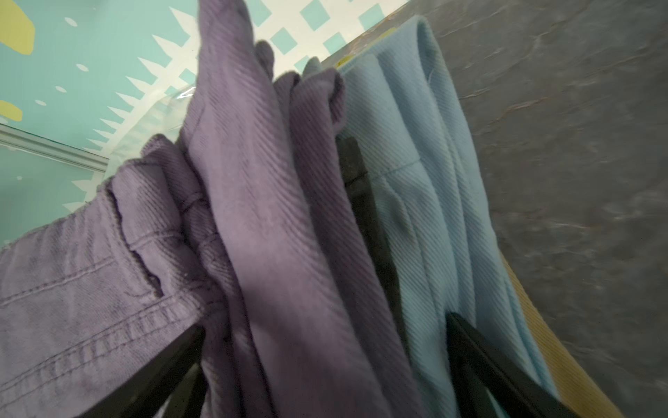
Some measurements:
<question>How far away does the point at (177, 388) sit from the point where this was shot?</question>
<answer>8.2 cm</answer>
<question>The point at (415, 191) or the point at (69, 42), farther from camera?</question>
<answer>The point at (69, 42)</answer>
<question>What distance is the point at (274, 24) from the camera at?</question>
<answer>32.8 cm</answer>
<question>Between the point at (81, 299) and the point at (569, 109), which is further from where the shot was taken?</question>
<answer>The point at (569, 109)</answer>
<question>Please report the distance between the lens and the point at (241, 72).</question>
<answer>7.3 cm</answer>
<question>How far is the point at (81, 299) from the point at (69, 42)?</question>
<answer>44.4 cm</answer>
